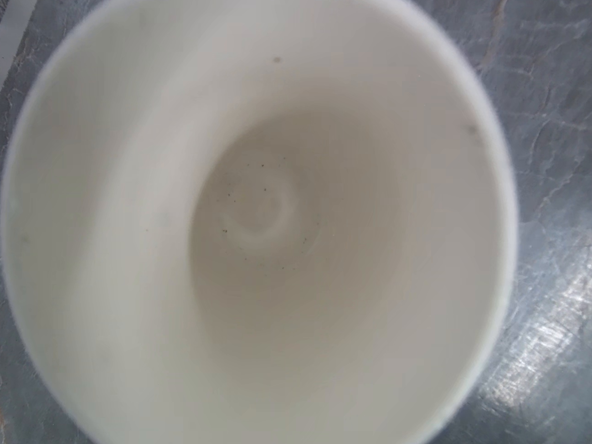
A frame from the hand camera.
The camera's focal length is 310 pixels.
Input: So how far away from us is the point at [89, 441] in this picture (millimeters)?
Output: I'd say 161 millimeters.
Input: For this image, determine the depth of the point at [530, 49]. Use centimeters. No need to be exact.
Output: The camera is 15 centimeters from the point at [530, 49].
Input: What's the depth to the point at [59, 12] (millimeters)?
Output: 157 millimeters or so.
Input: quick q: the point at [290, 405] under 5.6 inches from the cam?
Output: Yes.
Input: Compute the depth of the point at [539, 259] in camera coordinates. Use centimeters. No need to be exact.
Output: 15 centimeters, roughly.
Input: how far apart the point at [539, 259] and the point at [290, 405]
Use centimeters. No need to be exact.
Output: Estimated: 14 centimeters.
